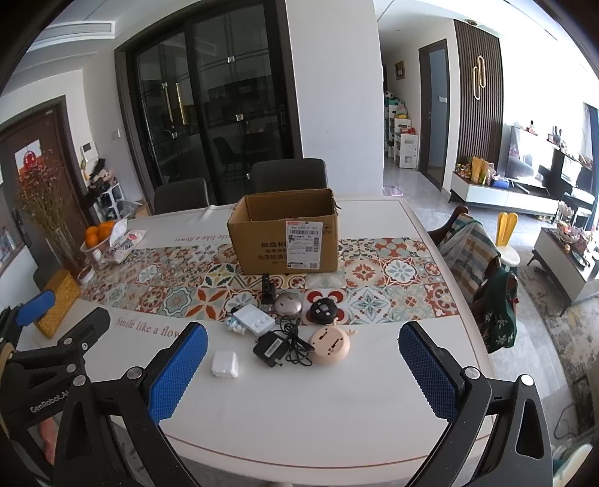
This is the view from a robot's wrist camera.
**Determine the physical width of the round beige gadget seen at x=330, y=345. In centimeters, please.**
6.1 centimetres

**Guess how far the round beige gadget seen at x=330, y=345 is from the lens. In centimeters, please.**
35.5 centimetres

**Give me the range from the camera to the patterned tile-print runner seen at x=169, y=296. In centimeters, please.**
52.4 centimetres

